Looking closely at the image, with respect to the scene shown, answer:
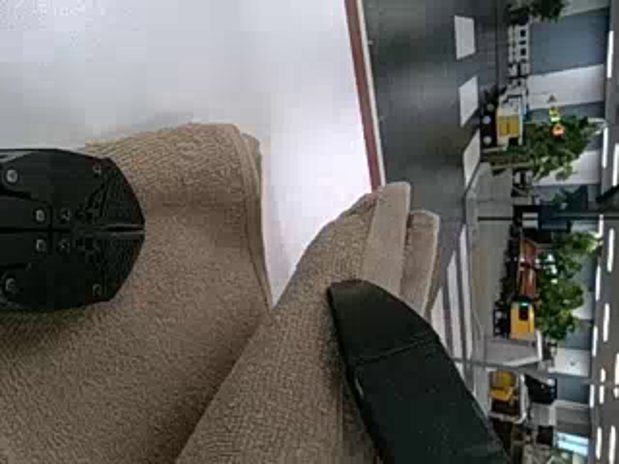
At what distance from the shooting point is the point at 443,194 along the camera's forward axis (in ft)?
14.97

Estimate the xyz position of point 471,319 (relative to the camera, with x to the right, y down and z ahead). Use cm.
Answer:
(221.0, 121.2, 593.3)

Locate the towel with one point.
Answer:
[178, 319]

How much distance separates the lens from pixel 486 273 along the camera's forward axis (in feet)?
23.17

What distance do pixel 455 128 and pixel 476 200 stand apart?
1.69 meters

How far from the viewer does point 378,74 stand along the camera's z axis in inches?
110.92

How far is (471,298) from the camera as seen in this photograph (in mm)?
5942

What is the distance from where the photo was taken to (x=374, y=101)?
277.5 centimetres

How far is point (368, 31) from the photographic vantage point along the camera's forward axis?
2.69m

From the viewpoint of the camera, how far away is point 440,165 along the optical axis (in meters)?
4.36

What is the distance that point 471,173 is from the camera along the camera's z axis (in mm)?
5909

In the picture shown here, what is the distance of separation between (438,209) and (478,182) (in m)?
2.60

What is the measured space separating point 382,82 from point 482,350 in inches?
217.89

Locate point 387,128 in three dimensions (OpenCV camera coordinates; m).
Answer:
(0.542, -0.726, 2.975)
